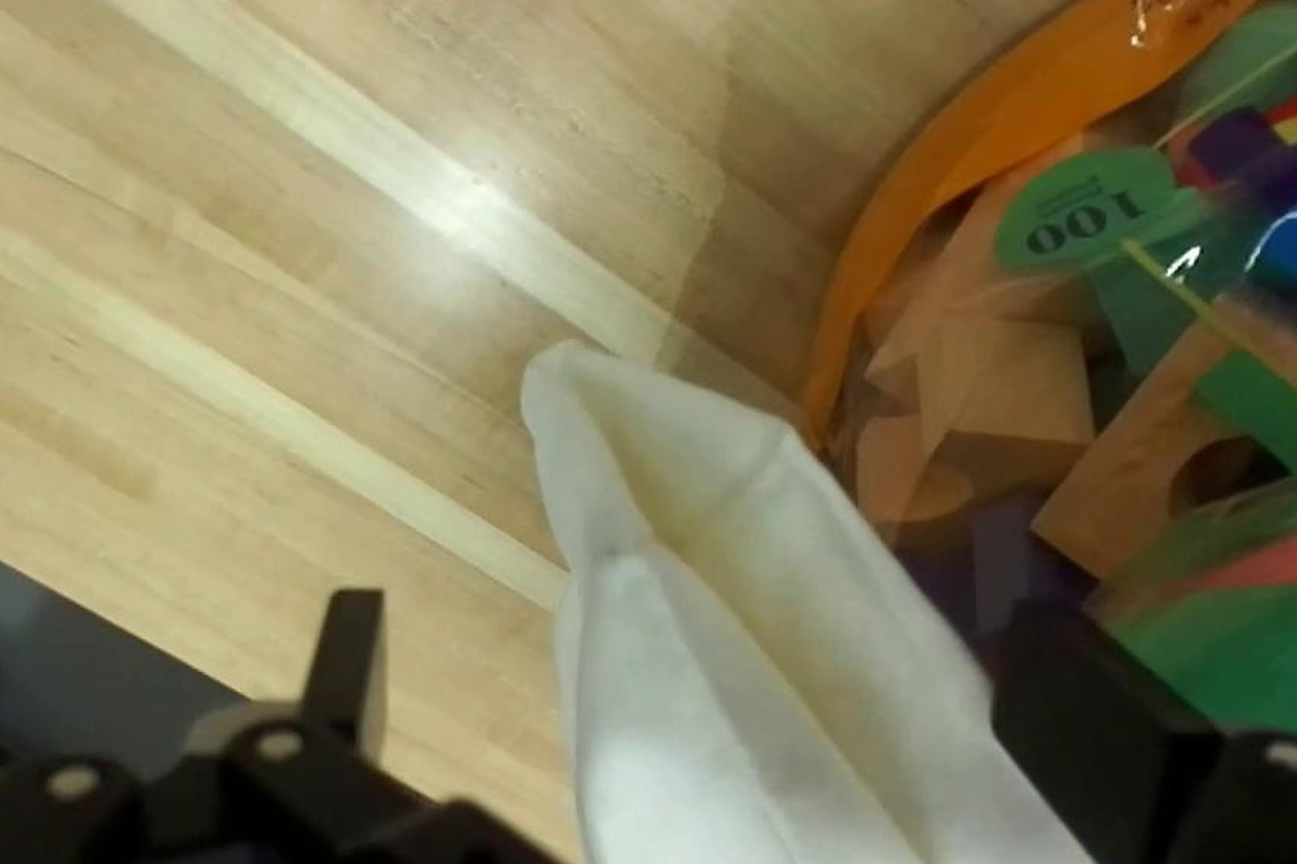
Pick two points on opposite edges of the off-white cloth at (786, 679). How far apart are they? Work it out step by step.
Real size ≈ 6.3 cm
Opposite edges: (579, 812), (921, 594)
Apparent size = sqrt((921 - 579)^2 + (812 - 594)^2) = 406 px
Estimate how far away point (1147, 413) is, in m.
0.26
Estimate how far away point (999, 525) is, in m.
0.31
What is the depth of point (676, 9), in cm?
33.3
